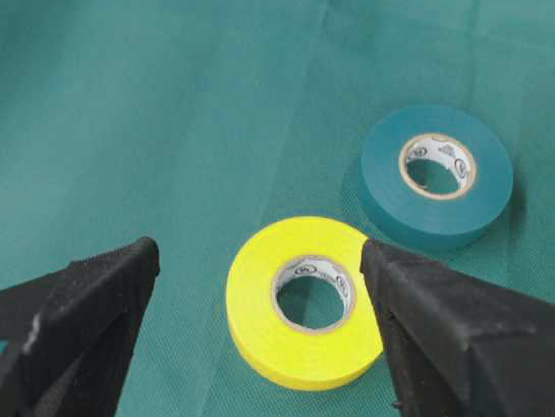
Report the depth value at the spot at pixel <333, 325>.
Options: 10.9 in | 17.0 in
10.9 in
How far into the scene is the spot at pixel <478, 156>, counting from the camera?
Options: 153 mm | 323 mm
323 mm
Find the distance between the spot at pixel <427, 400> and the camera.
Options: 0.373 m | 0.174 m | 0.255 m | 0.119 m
0.119 m
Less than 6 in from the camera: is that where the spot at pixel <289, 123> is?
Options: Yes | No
No
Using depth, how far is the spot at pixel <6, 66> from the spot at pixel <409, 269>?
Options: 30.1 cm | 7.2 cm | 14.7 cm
30.1 cm
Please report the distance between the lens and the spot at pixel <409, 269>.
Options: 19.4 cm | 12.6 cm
12.6 cm
